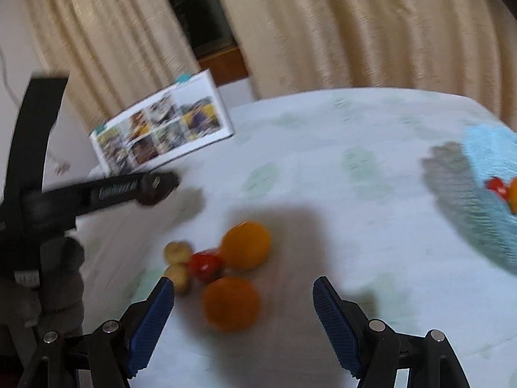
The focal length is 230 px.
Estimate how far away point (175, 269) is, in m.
0.19
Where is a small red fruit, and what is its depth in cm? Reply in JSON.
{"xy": [206, 265], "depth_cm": 17.7}
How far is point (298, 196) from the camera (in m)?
0.23
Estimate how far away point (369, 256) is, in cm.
15.4
